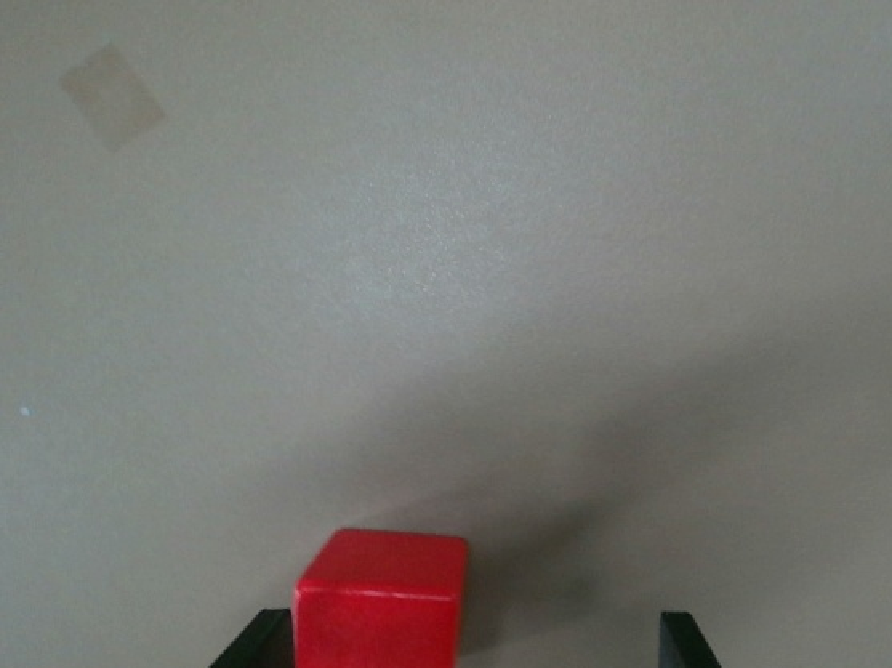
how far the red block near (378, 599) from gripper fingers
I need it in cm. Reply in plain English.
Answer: Distance from the claw tips to the red block near (378, 599) is estimated at 2.9 centimetres.
